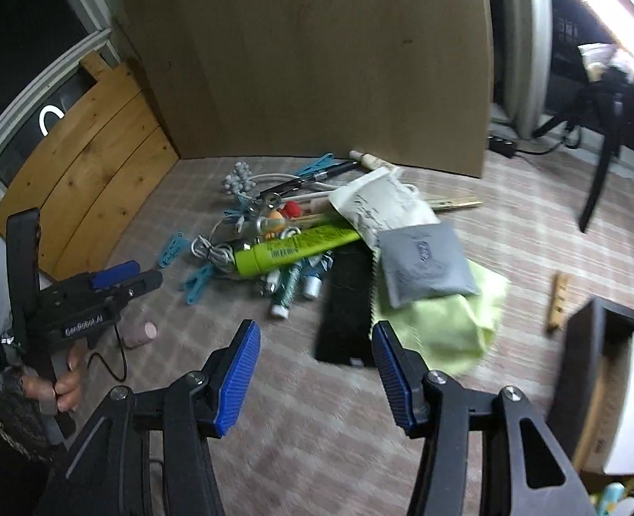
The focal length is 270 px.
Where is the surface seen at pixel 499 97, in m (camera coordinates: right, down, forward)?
(0.273, -0.238, 0.282)

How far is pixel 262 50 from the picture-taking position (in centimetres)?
26.0

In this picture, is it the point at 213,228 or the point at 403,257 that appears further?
the point at 213,228

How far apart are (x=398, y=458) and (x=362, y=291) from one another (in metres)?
0.144

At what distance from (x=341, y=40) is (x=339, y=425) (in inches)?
14.32

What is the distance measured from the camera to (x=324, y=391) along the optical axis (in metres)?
0.204

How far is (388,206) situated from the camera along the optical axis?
0.245 metres

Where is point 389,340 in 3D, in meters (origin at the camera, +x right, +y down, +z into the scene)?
(0.029, 0.033, 0.101)

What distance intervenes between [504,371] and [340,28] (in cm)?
35.6

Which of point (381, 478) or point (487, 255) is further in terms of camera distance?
point (487, 255)

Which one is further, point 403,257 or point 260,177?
point 260,177

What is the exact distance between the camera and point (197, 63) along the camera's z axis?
307 mm

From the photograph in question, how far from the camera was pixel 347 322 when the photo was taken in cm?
22.2

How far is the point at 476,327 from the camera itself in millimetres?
169

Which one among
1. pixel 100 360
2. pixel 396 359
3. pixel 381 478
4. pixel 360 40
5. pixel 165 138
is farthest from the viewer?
pixel 165 138

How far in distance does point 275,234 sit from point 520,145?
0.345 metres

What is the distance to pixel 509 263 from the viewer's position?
20.7 cm

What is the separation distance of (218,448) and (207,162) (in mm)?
457

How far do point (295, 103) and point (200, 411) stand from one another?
1.125 ft

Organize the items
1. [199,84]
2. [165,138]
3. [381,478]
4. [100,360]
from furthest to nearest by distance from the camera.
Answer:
[165,138] → [199,84] → [100,360] → [381,478]

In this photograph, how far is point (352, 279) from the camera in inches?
9.34

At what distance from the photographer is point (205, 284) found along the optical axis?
29.7 centimetres

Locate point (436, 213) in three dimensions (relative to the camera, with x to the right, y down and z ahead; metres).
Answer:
(0.123, -0.046, 0.259)
